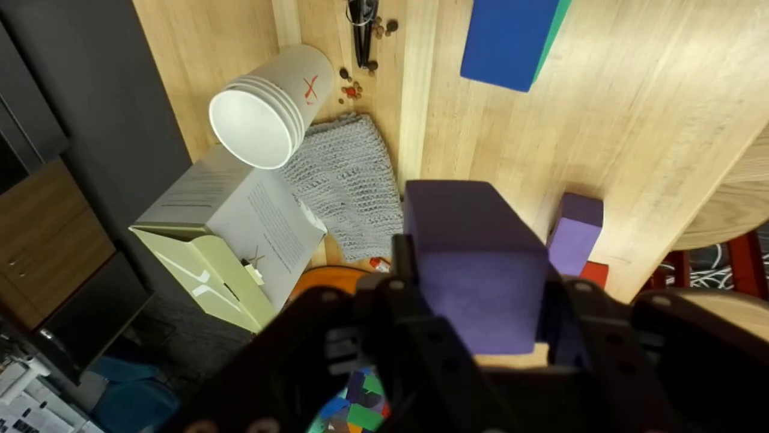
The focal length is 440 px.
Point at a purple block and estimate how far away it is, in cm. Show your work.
Location: (480, 306)
Edge pixels: (417, 268), (552, 268)
Span in the image = 552 - 417 = 135 px
Actual span ≈ 4.0 cm
Distance from the camera = focal length × actual span / span in the image = 440 × 4.0 / 135 = 13.0 cm
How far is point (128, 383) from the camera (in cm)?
335.5
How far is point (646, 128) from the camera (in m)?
0.366
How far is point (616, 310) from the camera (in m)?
0.122
